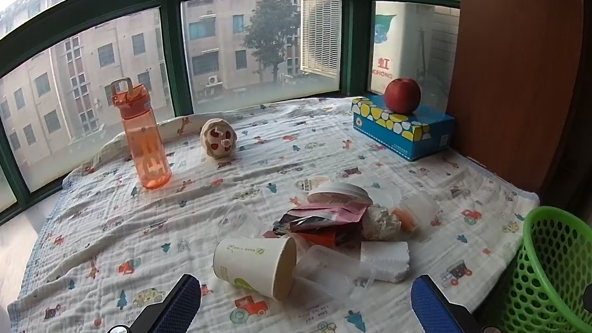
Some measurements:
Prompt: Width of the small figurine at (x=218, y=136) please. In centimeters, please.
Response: approx. 7.7 centimeters

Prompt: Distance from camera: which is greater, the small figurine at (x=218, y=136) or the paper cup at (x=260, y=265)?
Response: the small figurine

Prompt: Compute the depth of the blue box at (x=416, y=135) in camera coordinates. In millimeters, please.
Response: approx. 493 millimeters

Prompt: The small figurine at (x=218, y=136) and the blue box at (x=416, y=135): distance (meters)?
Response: approx. 0.415 meters

